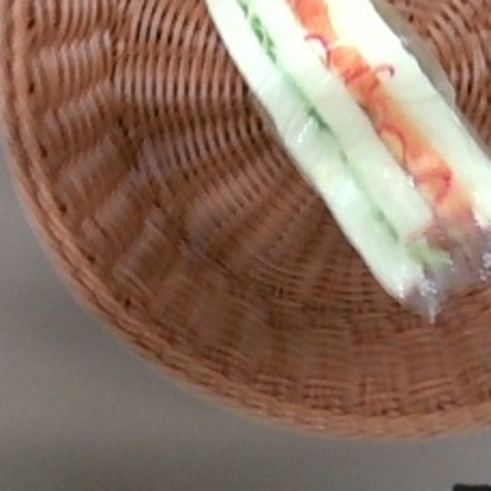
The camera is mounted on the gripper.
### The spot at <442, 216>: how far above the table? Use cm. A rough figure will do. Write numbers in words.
twelve centimetres

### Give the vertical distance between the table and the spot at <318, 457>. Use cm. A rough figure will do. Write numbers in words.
zero centimetres

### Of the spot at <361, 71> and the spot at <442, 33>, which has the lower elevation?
the spot at <442, 33>

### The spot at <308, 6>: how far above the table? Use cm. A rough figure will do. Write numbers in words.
seven centimetres

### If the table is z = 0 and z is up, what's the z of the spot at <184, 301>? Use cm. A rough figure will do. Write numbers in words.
three centimetres

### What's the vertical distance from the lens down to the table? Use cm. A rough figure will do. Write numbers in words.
thirty-six centimetres

